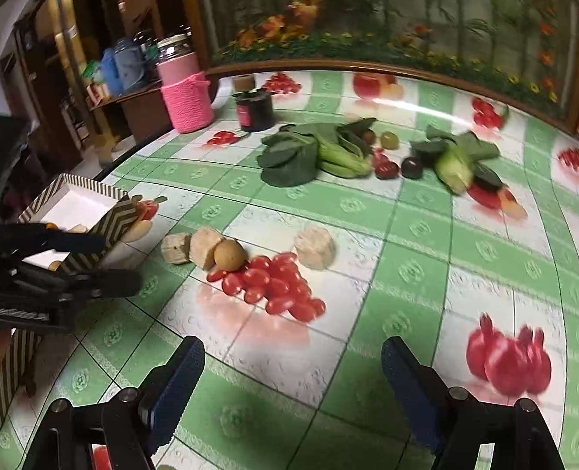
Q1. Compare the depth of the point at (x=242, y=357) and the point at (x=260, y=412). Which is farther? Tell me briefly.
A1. The farther one is the point at (x=242, y=357).

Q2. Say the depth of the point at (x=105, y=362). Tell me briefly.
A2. About 6.1 in from the camera.

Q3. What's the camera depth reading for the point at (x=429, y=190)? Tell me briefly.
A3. 10.3 in.

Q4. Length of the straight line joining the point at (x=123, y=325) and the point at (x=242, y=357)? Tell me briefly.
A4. ~4.2 in

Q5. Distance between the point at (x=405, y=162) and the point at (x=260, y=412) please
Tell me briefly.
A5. Looks like 10.8 in.

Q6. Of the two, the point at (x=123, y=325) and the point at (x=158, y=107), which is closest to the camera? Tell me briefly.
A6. The point at (x=123, y=325), it seems.

